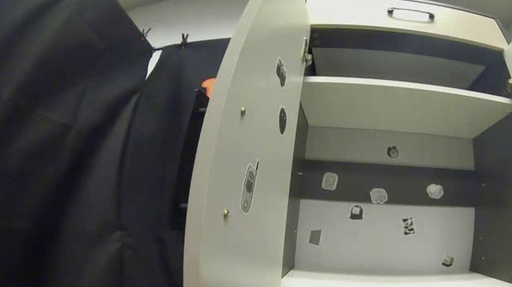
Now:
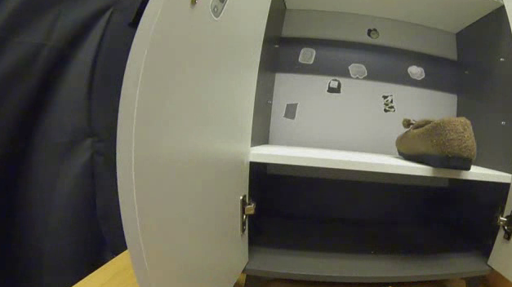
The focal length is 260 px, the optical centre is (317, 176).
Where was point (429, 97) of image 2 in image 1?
[448, 214]
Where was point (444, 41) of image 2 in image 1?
[461, 149]
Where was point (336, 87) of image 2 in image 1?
[358, 213]
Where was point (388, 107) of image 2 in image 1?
[408, 229]
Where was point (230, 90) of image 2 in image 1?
[262, 261]
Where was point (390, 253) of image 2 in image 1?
out of view
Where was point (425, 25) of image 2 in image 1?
[443, 136]
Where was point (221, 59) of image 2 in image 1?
[253, 243]
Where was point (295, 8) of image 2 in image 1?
[316, 125]
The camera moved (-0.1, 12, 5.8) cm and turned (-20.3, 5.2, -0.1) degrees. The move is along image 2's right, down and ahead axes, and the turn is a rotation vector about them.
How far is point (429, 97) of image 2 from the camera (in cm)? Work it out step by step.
Same point in image 1: (448, 214)
Lens distortion: too large to triangulate
Depth ≈ 65.3 cm
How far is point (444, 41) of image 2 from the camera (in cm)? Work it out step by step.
Same point in image 1: (461, 149)
Lens distortion: too large to triangulate
Depth ≈ 60.6 cm
